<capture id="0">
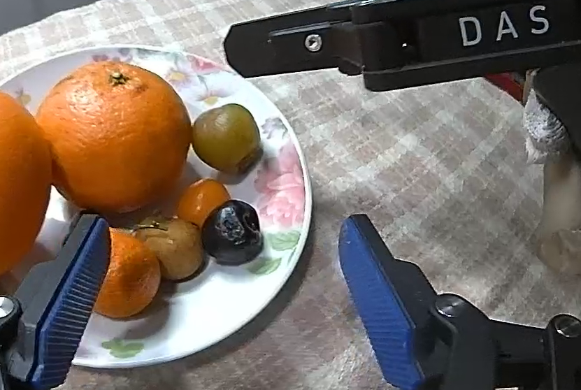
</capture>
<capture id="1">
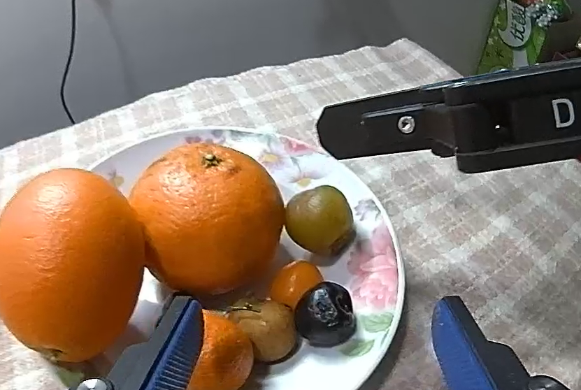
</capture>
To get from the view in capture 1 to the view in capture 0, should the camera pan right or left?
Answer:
right
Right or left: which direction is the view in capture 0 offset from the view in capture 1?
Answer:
right
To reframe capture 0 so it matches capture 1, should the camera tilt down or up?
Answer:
up
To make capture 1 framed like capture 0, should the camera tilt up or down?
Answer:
down
